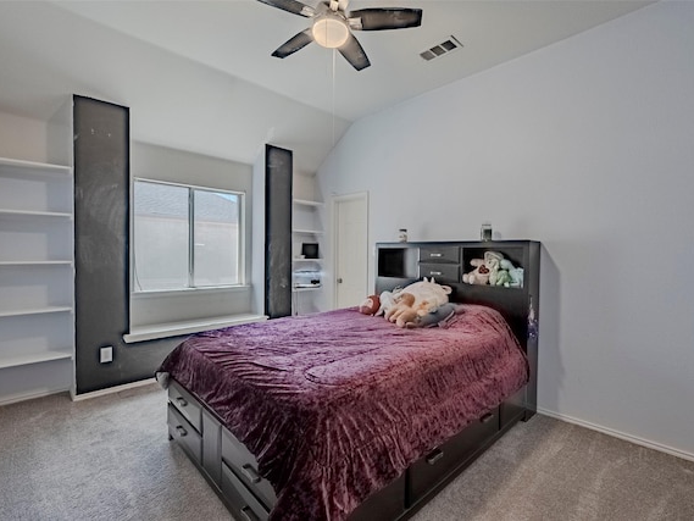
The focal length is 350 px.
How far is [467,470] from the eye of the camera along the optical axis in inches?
81.2

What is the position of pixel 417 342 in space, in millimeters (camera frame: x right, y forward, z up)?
(449, 2149, -514)

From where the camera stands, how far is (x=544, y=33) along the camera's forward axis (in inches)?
103

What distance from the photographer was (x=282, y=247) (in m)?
4.57

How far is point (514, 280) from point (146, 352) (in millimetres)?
3569

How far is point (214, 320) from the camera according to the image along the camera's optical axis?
4.23 metres

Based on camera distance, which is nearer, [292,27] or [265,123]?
[292,27]

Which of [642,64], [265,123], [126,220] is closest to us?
[642,64]

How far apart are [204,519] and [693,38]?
4.00 metres

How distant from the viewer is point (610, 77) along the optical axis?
2450 mm

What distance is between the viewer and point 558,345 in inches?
108

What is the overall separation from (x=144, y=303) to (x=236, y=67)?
262cm

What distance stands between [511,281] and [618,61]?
1779 mm

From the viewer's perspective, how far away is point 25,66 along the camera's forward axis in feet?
9.27

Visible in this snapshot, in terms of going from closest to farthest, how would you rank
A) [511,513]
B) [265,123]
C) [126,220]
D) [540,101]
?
[511,513]
[540,101]
[126,220]
[265,123]

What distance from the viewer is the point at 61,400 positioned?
10.4 ft

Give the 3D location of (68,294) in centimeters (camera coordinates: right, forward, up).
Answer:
(-261, 340, -32)

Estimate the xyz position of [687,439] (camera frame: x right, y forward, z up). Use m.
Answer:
(2.24, 2.15, -1.18)

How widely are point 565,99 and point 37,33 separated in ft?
13.2

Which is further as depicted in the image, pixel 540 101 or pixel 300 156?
pixel 300 156

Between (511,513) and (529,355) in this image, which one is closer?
(511,513)

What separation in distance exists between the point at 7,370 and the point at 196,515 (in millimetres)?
2561

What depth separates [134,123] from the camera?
11.7 ft
